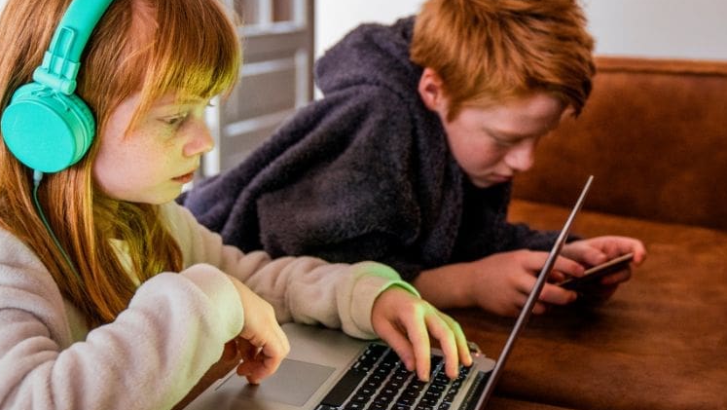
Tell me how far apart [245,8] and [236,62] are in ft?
7.51

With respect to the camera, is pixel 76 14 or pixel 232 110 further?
pixel 232 110

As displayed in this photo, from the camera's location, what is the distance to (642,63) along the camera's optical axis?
171cm

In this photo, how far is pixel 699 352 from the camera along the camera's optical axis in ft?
3.45

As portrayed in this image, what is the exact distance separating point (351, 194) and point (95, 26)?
0.48 m

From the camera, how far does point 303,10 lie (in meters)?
3.12

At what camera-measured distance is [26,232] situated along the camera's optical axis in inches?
28.0

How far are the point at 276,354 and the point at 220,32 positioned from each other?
287mm

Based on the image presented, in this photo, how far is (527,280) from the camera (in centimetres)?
112

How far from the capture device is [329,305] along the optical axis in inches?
36.7

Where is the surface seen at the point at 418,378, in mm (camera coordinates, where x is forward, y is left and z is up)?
(824, -52, -161)

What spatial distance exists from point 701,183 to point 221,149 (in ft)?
5.07

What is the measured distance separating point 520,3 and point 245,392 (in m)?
0.68

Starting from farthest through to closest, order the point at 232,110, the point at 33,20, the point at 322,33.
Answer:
the point at 232,110 > the point at 322,33 > the point at 33,20

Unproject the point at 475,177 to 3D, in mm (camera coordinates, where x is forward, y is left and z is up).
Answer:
(1299, -164, 40)

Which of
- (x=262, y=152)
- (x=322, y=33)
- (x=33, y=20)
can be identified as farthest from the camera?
(x=322, y=33)

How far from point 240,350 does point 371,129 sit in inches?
19.0

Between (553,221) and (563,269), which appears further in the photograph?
(553,221)

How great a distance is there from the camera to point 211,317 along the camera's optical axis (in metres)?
0.67

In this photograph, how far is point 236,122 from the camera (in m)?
2.94

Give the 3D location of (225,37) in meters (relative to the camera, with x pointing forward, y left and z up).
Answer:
(0.79, 0.12, 0.15)

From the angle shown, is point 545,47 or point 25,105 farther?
point 545,47

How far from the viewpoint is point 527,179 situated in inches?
68.8
